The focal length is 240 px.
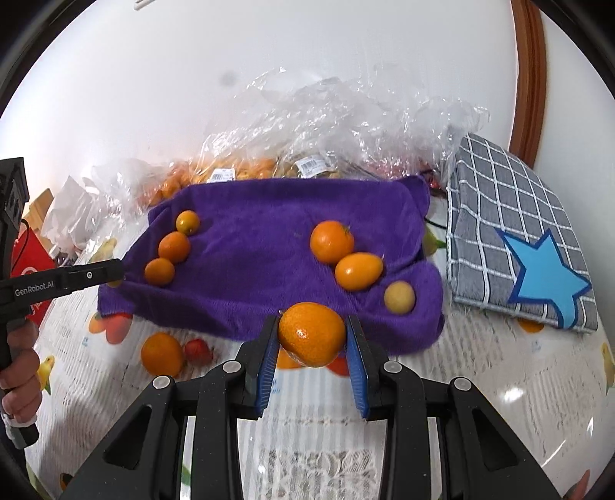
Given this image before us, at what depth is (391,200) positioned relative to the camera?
276 mm

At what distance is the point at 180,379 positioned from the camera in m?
0.160

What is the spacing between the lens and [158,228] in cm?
27.3

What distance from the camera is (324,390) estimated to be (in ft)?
0.505

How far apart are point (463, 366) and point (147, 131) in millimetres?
687

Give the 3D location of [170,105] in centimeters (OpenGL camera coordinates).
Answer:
(-30.5, 33.7, -35.9)

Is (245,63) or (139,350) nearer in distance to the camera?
(139,350)

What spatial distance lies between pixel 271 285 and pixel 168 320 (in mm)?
109

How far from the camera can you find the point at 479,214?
0.771ft

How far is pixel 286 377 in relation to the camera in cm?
16.4

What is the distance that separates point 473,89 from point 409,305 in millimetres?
490

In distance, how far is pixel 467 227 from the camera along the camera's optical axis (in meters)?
0.231

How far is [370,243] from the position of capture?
25.3 cm

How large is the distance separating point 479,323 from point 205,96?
1.861 ft

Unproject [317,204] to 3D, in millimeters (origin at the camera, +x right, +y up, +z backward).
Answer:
(7, 76, -307)

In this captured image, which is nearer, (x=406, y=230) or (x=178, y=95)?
(x=406, y=230)

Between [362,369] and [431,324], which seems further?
[431,324]

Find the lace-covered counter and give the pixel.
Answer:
[499, 365]
